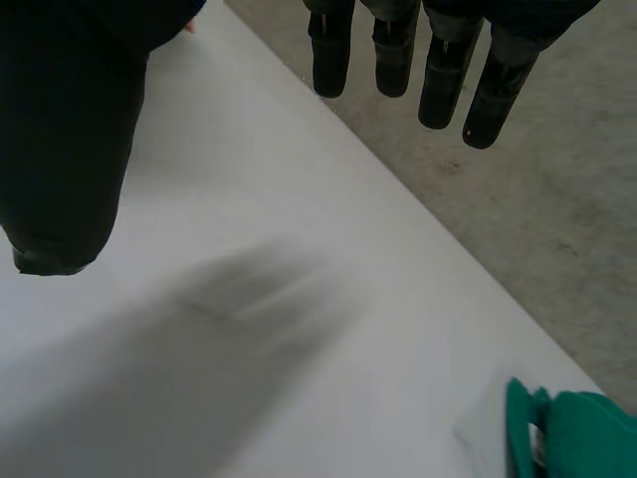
Q1. The spot at pixel x=607, y=30 vs the spot at pixel x=103, y=363: is the first one nearer the camera?
A1. no

Q2. Is the spot at pixel x=246, y=76 in excess of 79 centimetres from the lens?
A2. no

Q3. distance from camera to the spot at pixel x=520, y=132 (cm)? Leave out the unit.
A3. 57.2

Q4. For the log: distance between the spot at pixel x=221, y=387 and the spot at pixel x=607, y=30 (cm)? Leave out the unit.
A4. 62.2

Q5. How far away from the viewer does the spot at pixel x=221, y=387 sit (cm)? Leave out the unit.
A5. 20.4

Q6. How far off is the spot at pixel x=512, y=413 from whoever took this picture (cm)? Leave out the unit.
A6. 35.0

Q7. How far away does the spot at pixel x=528, y=242 sit from the point where this was shot (cm)? Leave out the unit.
A7. 59.4

Q8. The spot at pixel x=103, y=363 from the spot at pixel x=528, y=242, distance (cm)? Leave out the unit.
A8. 59.5

